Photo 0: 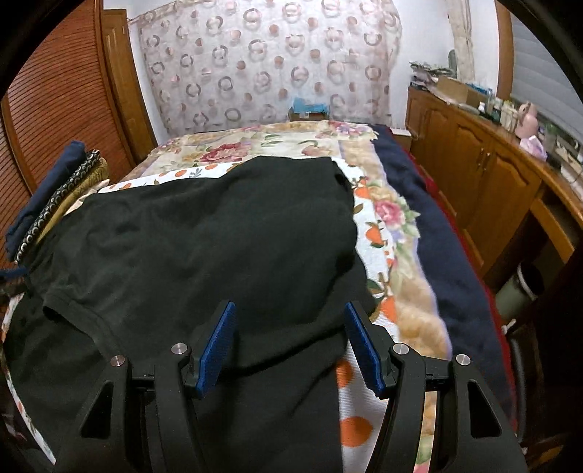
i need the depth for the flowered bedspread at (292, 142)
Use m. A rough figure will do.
~1.01 m
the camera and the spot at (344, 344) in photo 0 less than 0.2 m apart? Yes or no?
yes
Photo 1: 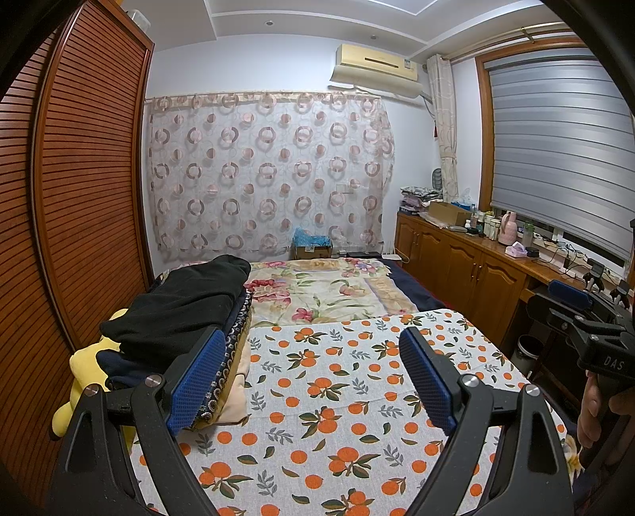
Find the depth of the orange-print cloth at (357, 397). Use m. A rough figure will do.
~0.34 m
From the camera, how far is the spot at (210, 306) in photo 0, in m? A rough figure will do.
~0.13 m
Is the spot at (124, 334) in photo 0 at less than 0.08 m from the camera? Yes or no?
no
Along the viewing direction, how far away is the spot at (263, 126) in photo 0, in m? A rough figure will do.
~1.21 m
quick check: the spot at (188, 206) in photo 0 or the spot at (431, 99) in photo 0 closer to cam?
the spot at (188, 206) in photo 0
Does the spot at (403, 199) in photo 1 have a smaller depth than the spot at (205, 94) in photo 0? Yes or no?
no
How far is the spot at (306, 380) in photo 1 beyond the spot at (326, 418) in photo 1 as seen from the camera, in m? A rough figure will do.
~0.07 m
